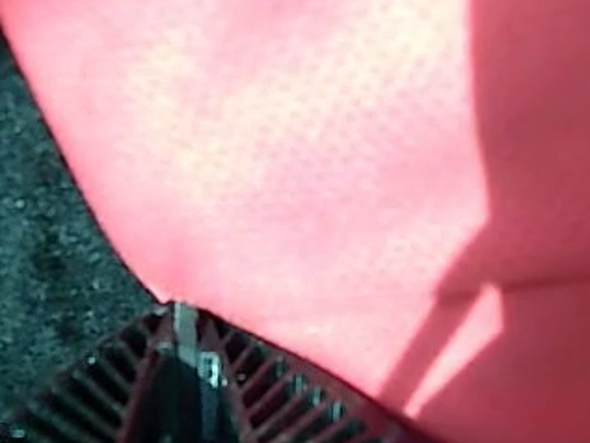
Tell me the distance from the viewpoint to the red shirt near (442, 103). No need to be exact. Estimated at 10 cm.
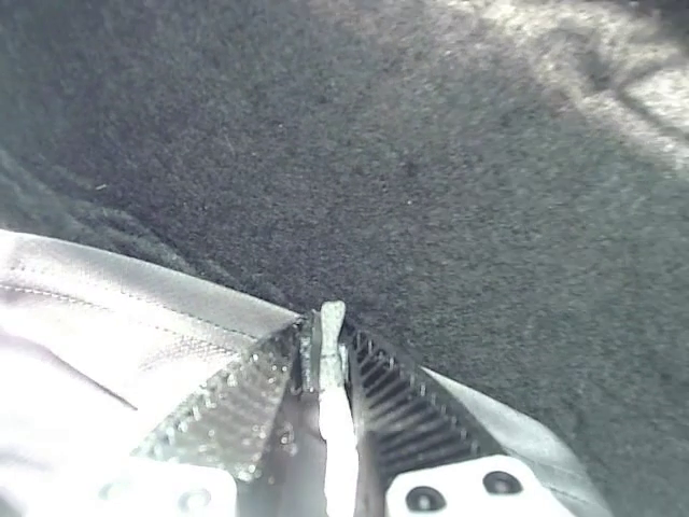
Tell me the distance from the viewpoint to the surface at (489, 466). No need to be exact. Estimated at 8 cm.
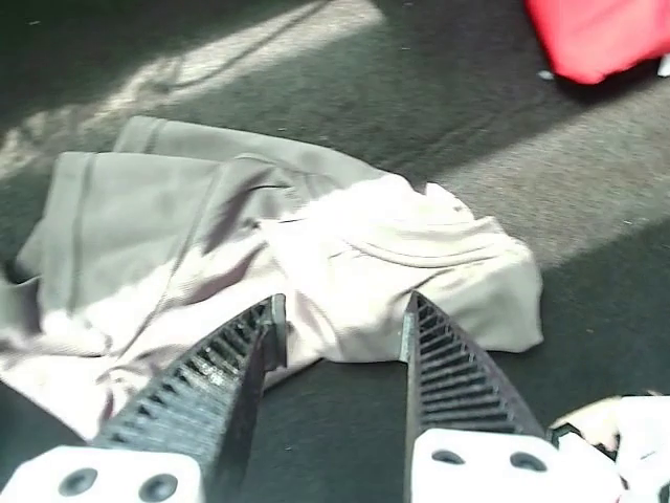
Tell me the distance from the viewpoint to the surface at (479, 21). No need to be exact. Estimated at 30 cm.
